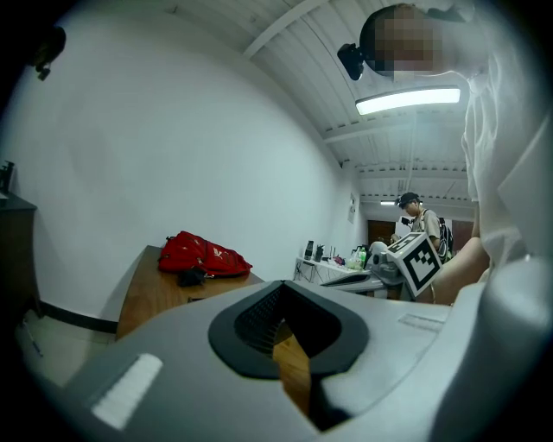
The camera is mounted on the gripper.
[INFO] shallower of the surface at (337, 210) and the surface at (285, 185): The surface at (285, 185)
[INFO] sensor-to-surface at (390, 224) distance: 4.20 meters
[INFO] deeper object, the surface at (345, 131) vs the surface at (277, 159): The surface at (345, 131)
